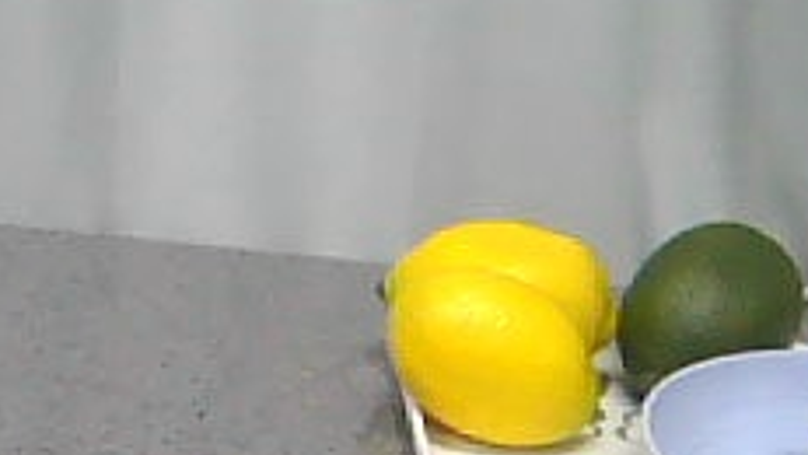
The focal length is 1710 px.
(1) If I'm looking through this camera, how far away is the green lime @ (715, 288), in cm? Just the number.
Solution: 65
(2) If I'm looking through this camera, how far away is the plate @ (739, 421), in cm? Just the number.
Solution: 64
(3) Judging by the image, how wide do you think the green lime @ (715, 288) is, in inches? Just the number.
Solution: 3
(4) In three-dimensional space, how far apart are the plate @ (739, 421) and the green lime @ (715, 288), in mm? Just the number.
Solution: 52
